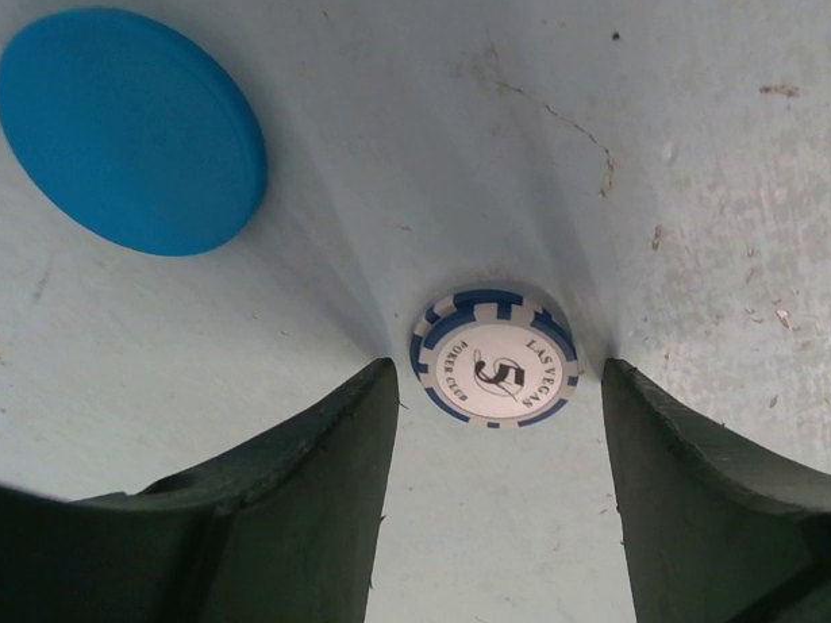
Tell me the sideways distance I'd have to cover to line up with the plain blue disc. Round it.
0.07 metres left to line up with the plain blue disc.
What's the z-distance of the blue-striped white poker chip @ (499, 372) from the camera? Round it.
Somewhere near 0.14 metres.
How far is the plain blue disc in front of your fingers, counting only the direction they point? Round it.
It's 0.02 metres.
